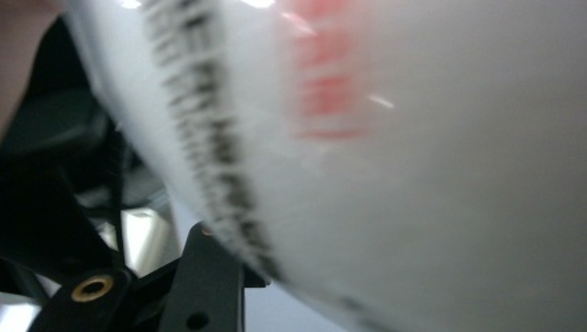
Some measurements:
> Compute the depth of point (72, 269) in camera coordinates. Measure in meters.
0.307 meters
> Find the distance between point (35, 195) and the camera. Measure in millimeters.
252 millimeters
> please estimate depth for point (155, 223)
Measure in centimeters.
111.9 centimeters
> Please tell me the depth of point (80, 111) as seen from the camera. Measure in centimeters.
23.2 centimeters
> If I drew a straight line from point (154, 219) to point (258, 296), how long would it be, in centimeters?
106.7 centimeters
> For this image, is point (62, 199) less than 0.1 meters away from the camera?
nope
